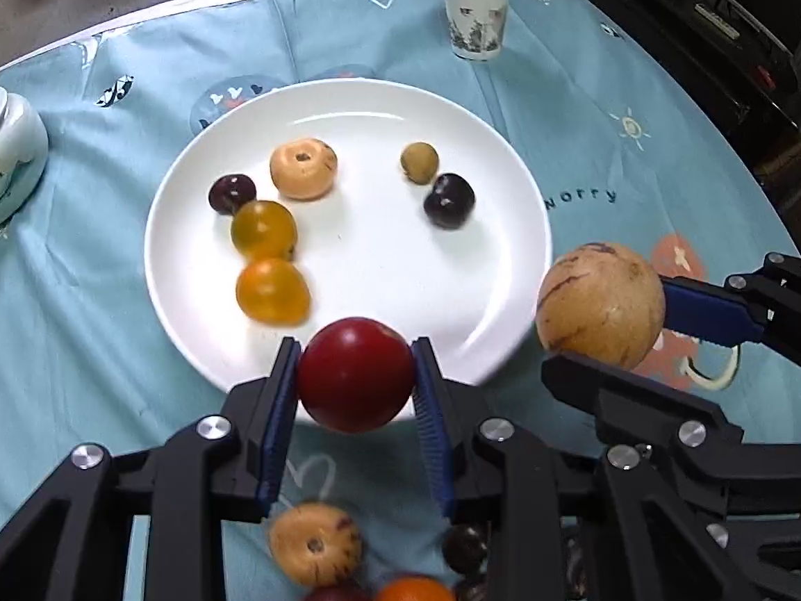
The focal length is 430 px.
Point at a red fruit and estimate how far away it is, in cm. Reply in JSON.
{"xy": [356, 374], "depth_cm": 10.2}
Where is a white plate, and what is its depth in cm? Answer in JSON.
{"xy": [493, 186], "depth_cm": 28.8}
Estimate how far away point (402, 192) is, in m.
0.296
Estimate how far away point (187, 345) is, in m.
0.209
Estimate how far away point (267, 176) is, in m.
0.302
